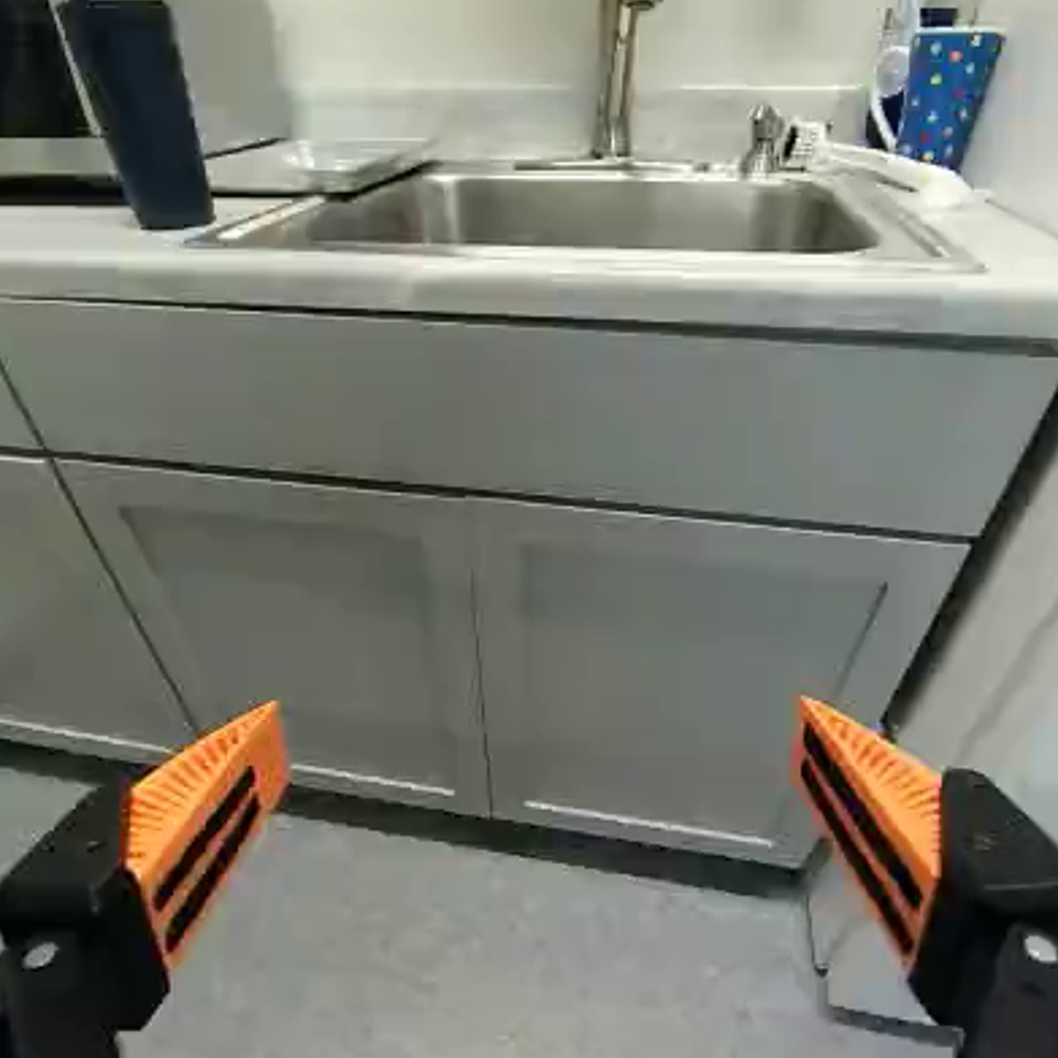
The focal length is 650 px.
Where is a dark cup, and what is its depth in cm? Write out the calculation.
Location: (120, 36)
Opposite edges: (97, 121), (190, 100)
Size in pixels = sqrt((190 - 97)^2 + (121 - 100)^2) = 95 px
True size ≈ 7.8 cm
Depth = focal length * true size / size in pixels = 650 * 7.8 / 95 = 53.4 cm
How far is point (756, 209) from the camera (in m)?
0.803
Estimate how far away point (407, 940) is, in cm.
86.2
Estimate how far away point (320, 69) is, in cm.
92.9
